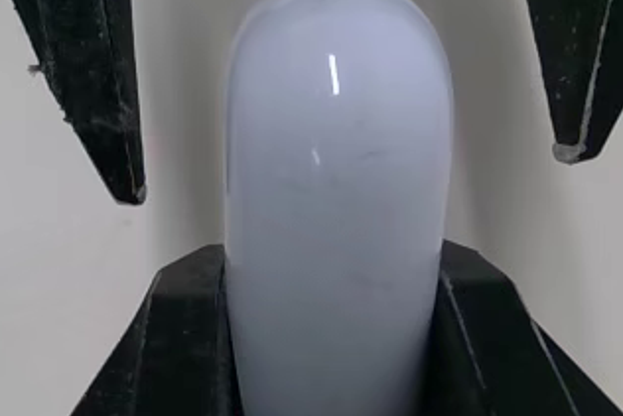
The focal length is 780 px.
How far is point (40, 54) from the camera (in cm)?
8.6
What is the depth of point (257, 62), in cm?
7.2
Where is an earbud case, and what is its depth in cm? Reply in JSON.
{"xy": [336, 223], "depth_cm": 6.9}
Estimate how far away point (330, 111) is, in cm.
6.7
